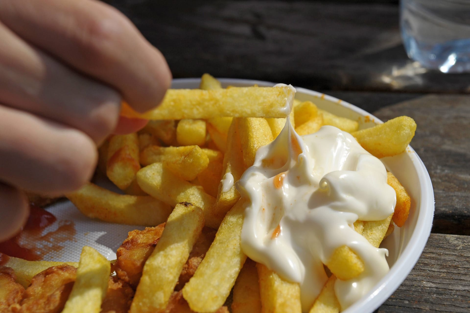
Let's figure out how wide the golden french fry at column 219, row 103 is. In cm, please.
1.0 cm
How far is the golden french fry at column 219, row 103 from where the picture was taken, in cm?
19.4 cm
